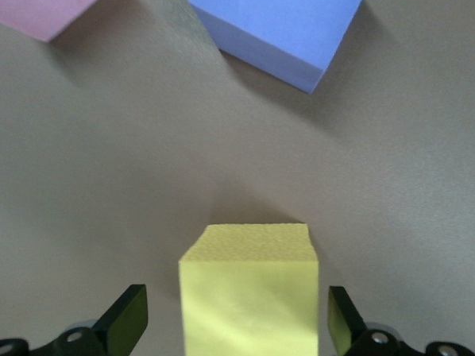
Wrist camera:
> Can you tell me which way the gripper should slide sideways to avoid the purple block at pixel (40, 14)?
Right.
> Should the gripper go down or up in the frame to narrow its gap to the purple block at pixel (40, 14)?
Up.
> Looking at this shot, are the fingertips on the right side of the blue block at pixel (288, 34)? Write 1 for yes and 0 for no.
0
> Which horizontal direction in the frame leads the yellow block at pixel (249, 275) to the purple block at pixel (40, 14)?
Left.
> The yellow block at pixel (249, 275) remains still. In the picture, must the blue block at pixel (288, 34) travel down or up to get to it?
Down.
